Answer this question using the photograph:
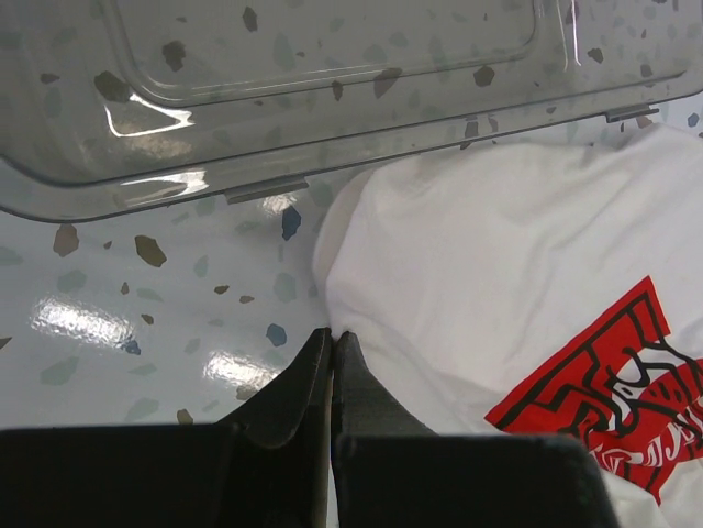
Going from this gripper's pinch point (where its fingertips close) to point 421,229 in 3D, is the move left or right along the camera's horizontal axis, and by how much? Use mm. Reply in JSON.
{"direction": "right", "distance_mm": 50}

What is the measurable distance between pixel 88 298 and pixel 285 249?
0.115 meters

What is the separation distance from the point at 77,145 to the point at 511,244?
0.284 meters

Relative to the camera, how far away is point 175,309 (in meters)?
0.256

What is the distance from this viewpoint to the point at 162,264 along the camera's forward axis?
251 mm

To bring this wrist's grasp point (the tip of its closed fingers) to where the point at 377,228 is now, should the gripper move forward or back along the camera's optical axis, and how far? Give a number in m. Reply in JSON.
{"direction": "forward", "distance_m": 0.120}

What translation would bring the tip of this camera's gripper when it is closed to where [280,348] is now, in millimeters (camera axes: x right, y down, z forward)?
(-43, 28, 132)

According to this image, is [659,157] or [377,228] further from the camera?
[659,157]

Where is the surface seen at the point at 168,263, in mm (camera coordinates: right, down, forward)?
(-112, -2, 252)

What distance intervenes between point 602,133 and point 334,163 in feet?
0.793

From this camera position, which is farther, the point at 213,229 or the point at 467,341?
the point at 467,341

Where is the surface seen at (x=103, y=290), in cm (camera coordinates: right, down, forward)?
(-14.5, 1.3, 24.1)

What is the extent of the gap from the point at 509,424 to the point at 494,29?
0.984ft

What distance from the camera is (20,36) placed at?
0.218m

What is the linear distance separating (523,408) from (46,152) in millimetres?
363

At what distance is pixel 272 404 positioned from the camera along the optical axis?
83 millimetres

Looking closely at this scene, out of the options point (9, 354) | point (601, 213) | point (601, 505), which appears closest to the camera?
point (601, 505)

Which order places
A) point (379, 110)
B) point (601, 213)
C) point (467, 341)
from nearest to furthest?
1. point (379, 110)
2. point (467, 341)
3. point (601, 213)

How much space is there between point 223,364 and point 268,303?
0.047 m

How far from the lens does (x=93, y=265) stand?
0.238 meters

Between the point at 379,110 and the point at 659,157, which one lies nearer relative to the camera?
the point at 379,110

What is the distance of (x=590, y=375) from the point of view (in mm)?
362

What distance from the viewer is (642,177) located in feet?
1.179

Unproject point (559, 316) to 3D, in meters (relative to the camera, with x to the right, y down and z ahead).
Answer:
(0.164, 0.040, 0.347)

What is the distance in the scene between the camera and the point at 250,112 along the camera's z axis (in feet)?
0.854

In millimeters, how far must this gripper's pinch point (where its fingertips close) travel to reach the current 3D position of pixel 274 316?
137

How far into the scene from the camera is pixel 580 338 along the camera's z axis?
0.358 meters
